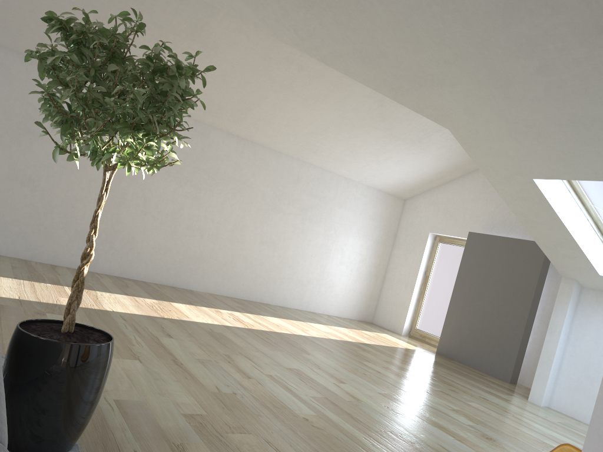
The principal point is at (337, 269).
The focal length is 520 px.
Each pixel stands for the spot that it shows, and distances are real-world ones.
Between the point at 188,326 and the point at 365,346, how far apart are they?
2.89 meters

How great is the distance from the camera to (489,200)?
950 cm

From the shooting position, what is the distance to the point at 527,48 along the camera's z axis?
3.85 meters

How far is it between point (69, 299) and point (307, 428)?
187 cm

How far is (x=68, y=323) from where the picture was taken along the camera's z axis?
2421 mm

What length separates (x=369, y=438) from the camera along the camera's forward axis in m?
3.77

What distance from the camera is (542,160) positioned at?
4.96 meters

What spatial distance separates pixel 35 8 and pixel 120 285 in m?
3.63

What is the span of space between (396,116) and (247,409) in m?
5.89

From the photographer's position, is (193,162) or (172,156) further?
(193,162)

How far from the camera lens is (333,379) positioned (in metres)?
5.25

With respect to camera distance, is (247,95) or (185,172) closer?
(247,95)

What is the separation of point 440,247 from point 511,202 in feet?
15.0

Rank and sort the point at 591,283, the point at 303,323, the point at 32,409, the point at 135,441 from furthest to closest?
the point at 303,323
the point at 591,283
the point at 135,441
the point at 32,409

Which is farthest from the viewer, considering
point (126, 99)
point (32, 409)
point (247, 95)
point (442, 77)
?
point (247, 95)

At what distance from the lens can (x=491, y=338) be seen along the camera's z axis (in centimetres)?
848

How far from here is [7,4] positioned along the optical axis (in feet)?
20.5

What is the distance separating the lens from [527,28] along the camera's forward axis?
369 cm

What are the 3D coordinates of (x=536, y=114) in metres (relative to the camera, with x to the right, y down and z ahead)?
(1.68, -1.31, 4.43)

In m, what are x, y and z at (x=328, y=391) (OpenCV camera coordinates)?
(-0.08, 1.12, 4.77)

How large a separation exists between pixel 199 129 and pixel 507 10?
6084mm

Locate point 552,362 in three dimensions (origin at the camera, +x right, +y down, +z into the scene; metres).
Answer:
(2.81, 1.22, 6.82)

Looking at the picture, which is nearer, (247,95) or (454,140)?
(247,95)
